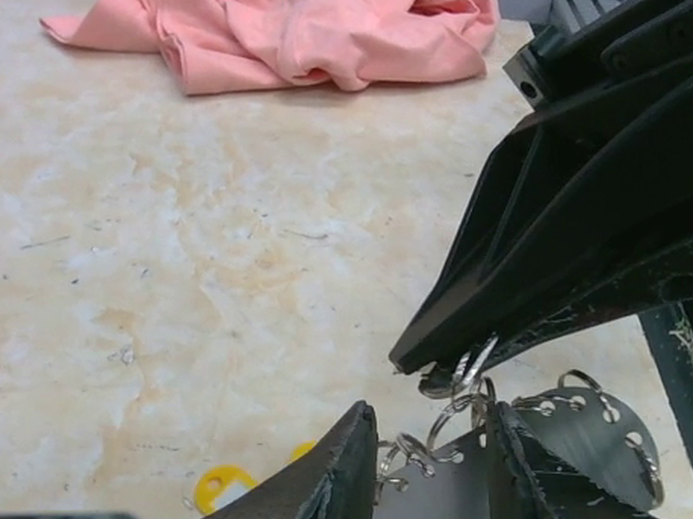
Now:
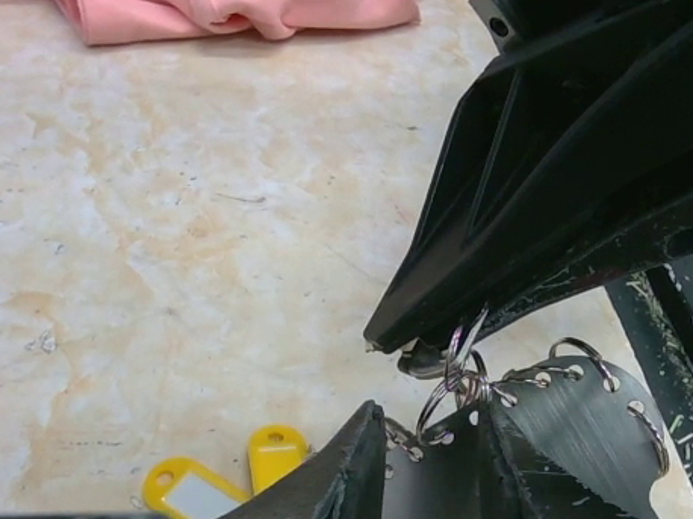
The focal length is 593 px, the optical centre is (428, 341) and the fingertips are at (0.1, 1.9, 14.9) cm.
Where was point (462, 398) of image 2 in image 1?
[475, 421]
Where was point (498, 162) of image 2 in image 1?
[517, 209]
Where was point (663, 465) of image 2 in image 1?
[658, 496]
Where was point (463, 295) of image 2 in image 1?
[475, 325]
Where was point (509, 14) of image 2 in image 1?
[537, 79]
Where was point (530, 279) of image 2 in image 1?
[536, 314]
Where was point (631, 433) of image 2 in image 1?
[629, 463]
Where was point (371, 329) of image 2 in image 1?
[395, 351]
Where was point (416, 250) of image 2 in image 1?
[442, 284]
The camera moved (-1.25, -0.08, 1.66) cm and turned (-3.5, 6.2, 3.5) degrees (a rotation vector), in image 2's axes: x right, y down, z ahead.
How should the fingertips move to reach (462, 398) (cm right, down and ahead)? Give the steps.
Same point in image 1: (475, 421)
Lens distortion: small
Corrected for the turn = (475, 421) rotated by (3.5, -6.2, -3.5) degrees = (414, 383)
Parallax in x = 414 − 462 = -48 px
Pixels from centre = 414 − 428 = -14 px
Depth = (focal length × move right − pixels from centre × move ahead) ÷ parallax = (593 × (-1.25) − (-14) × 1.66) ÷ (-48) = (-741.25 − (-23.24)) ÷ (-48) = -718.01 ÷ (-48) = 15.0 cm
Right of the camera = (x − centre x) × depth ÷ focal length = (462 − 428) × 15.0 ÷ 593 = 0.9 cm
Down from the camera = (y − centre y) × depth ÷ focal length = (398 − 341) × 15.0 ÷ 593 = 1.4 cm
Offset = (right, down, depth) − fingertips = (0.9, 1.4, 15.0) − (0.1, 1.9, 14.9) = (0.8, -0.5, 0.1) cm
If I closed now, would that point be between the fingertips? yes
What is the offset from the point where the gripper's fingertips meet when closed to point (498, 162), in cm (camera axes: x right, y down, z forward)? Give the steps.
Same point in image 1: (517, 209)
Lens distortion: small
Corrected for the turn = (517, 209) rotated by (3.5, -6.2, -3.5) degrees = (444, 169)
Parallax in x = 444 − 498 = -54 px
Pixels from centre = 444 − 428 = 16 px
Depth = (focal length × move right − pixels from centre × move ahead) ÷ parallax = (593 × (-1.25) − 16 × 1.66) ÷ (-54) = (-741.25 − 26.56) ÷ (-54) = -767.81 ÷ (-54) = 14.2 cm
Right of the camera = (x − centre x) × depth ÷ focal length = (498 − 428) × 14.2 ÷ 593 = 1.7 cm
Down from the camera = (y − centre y) × depth ÷ focal length = (162 − 341) × 14.2 ÷ 593 = -4.3 cm
Offset = (right, down, depth) − fingertips = (1.7, -4.3, 14.2) − (0.1, 1.9, 14.9) = (1.6, -6.2, -0.7) cm
If I closed now, would that point be between the fingertips? no
